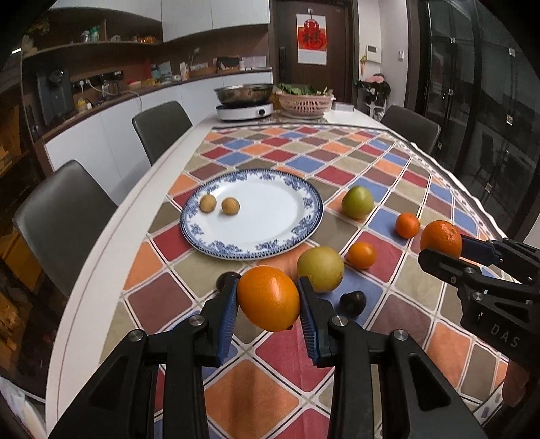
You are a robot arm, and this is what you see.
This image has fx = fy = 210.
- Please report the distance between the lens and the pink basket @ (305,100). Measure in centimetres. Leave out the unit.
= 67.5
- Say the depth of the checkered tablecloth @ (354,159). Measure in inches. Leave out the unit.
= 18.1
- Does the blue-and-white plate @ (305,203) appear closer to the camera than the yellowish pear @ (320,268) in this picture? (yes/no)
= no
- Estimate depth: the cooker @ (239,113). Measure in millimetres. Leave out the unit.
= 718
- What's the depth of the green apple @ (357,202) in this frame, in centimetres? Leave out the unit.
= 27.1
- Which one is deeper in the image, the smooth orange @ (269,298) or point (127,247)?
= point (127,247)
